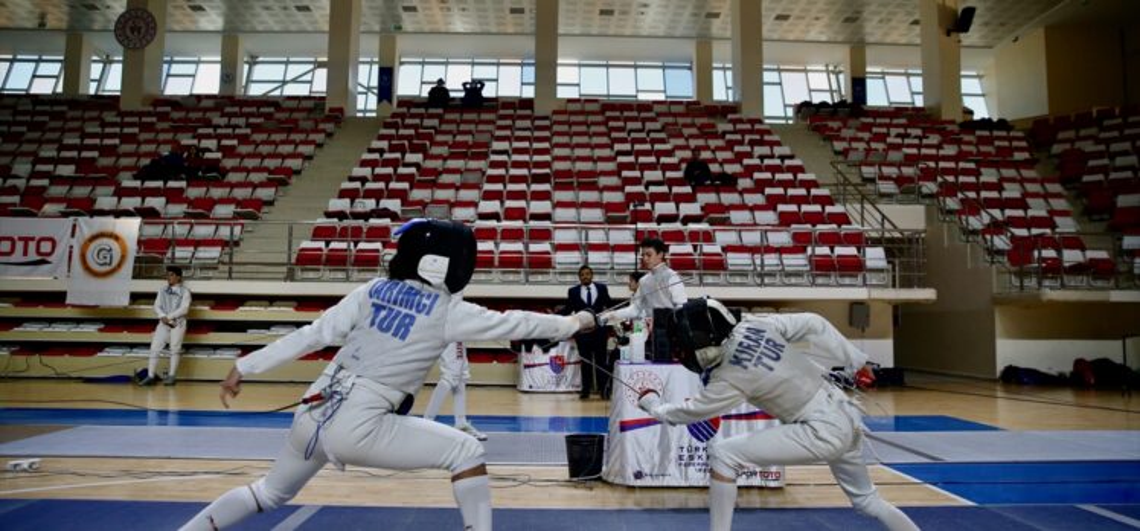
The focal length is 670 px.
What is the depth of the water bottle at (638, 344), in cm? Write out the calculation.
Endpoints: (638, 320), (638, 363)
Real size ≈ 33.6 cm
Size in pixels = 363 - 320 = 43 px
Depth = focal length · real size / size in pixels = 670 · 33.6 / 43 = 523.5 cm
